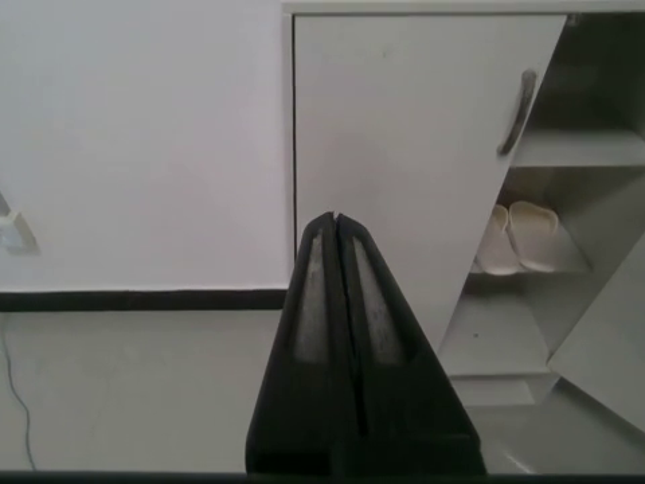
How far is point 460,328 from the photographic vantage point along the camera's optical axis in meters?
0.966

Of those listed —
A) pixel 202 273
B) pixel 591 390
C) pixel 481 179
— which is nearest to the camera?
pixel 481 179

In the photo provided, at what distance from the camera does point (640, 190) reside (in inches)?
27.39

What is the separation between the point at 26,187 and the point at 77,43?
0.342 m

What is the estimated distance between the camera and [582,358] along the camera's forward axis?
841mm

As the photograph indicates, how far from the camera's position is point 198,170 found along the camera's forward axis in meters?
0.862

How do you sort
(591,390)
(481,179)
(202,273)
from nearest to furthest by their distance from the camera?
1. (481,179)
2. (591,390)
3. (202,273)

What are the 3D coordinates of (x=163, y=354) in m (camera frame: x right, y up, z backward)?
(-0.389, -0.273, -1.050)

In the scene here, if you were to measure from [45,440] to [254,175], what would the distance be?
0.719 m

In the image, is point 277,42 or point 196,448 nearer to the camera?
point 277,42

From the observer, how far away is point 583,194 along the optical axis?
2.697ft

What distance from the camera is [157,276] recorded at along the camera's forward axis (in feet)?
3.471

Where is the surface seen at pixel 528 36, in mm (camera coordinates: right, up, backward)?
(200, 200, -442)

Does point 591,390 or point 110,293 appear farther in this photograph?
point 110,293

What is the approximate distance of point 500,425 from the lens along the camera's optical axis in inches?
38.86

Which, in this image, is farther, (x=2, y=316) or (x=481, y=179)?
(x=2, y=316)

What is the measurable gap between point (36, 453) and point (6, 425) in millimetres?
107

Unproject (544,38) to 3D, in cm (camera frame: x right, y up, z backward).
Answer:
(21.7, 19.9, -44.5)

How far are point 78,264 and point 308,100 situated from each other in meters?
0.816

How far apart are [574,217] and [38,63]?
0.983 m

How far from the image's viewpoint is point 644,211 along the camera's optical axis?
26.97 inches

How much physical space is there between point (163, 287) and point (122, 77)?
20.89 inches

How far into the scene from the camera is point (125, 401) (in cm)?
96.8
